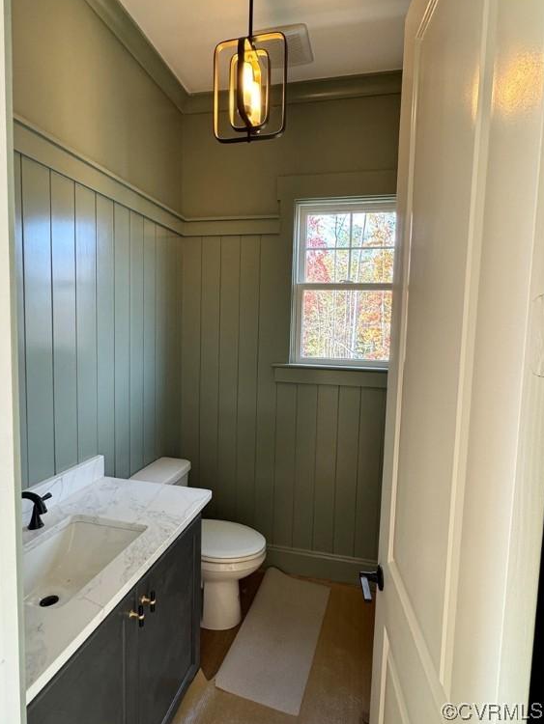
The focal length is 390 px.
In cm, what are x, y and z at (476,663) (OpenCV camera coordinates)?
(25, 37, 49)

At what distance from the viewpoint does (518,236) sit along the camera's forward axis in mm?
431

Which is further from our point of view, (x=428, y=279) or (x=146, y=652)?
(x=146, y=652)

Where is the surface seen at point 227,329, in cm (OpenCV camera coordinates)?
(-28, -20, 242)

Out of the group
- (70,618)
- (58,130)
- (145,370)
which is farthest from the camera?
(145,370)

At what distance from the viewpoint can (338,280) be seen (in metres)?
2.34

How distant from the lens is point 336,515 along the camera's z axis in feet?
7.68

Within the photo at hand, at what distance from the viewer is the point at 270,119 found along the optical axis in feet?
7.38

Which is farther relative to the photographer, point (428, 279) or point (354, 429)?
point (354, 429)

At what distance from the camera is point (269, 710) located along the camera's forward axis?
1.54 metres

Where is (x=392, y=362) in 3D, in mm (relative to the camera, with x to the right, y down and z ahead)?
(309, 1, 1004)

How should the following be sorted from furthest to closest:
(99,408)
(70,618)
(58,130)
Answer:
(99,408) > (58,130) > (70,618)

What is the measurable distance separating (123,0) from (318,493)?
259cm

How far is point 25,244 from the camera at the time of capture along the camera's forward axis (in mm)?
1308

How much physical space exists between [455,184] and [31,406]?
4.70 ft

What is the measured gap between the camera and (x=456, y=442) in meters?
0.59

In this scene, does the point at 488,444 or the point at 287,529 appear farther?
the point at 287,529

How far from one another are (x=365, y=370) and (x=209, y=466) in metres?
1.16

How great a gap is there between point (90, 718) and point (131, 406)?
1258 millimetres

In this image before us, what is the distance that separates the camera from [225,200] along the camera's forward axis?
238 centimetres

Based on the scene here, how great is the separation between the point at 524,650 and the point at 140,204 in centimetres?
212

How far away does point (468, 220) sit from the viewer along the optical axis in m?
0.57

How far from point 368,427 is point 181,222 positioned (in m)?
1.67
